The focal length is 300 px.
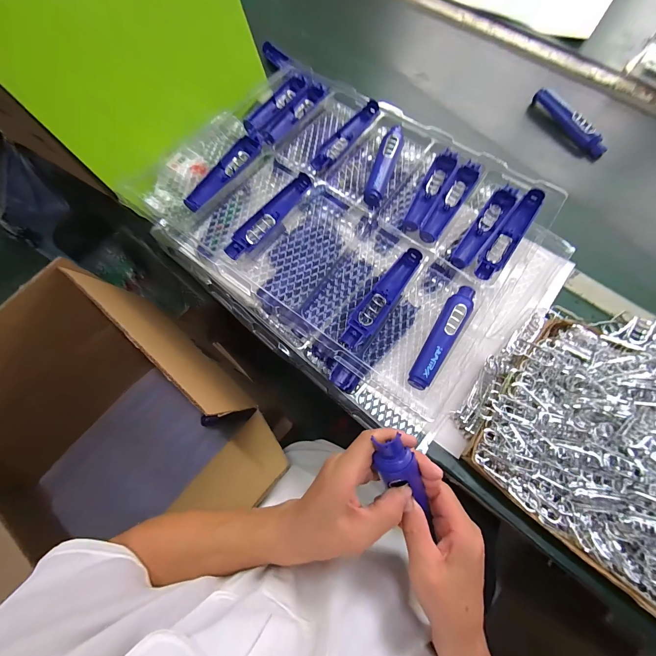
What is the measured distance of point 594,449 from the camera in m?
0.363

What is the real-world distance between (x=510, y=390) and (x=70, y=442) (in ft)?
3.244

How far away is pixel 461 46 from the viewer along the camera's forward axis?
68.0 centimetres

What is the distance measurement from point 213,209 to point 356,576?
1.642 feet

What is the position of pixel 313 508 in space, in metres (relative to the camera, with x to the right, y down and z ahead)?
(-0.014, 0.167, 0.279)

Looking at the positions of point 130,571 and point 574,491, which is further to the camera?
point 574,491

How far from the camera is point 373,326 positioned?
430mm

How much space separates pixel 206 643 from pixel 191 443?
2.095 ft

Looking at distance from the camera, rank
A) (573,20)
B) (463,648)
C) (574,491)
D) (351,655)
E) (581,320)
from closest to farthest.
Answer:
1. (351,655)
2. (463,648)
3. (574,491)
4. (581,320)
5. (573,20)

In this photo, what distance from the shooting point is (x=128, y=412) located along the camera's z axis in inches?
30.19

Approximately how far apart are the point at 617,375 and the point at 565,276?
176 mm

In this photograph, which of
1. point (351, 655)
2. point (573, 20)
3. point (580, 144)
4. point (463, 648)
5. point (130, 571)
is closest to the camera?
point (351, 655)

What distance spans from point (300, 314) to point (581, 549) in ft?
1.431

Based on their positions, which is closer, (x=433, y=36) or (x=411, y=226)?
(x=411, y=226)

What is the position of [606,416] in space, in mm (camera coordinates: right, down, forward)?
(340, 108, 367)

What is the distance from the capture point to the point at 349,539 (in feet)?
0.857

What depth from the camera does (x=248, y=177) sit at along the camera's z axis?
1.605 feet

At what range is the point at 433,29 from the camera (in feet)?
2.252

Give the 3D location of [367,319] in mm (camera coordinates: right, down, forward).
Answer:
(59, -13, 444)

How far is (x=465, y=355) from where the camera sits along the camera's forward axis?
456 millimetres

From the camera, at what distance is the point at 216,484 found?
18.30 inches

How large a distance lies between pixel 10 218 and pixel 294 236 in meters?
1.036

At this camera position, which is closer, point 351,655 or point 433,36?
point 351,655
